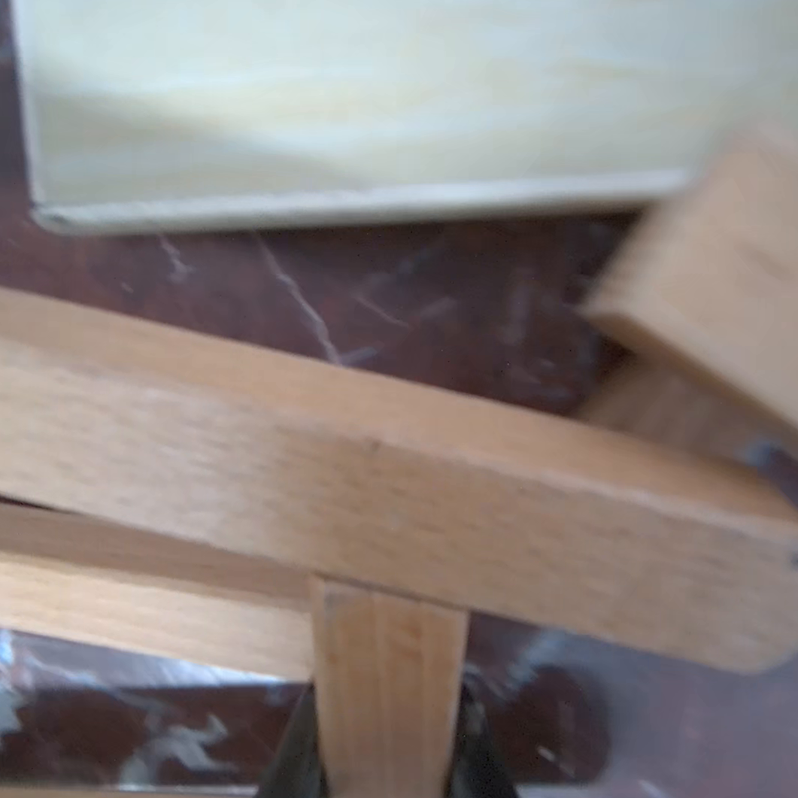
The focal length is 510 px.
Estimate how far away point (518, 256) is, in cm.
9.1
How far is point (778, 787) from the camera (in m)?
0.103
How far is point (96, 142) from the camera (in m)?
0.083
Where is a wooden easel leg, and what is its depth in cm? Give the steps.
Pixel: (389, 642)
Opposite edges: (318, 720), (454, 720)
Size in the image = 454 - 318 = 136 px
Actual size ≈ 1.8 cm
Depth = focal length · actual size / size in the image = 510 · 1.8 / 136 = 6.8 cm
